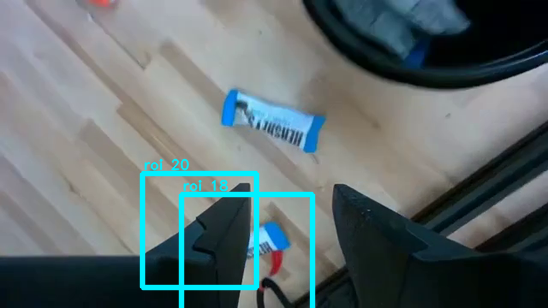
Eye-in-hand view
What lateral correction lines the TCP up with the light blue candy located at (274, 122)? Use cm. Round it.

1 to the left

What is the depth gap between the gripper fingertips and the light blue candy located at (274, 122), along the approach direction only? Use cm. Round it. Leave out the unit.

14

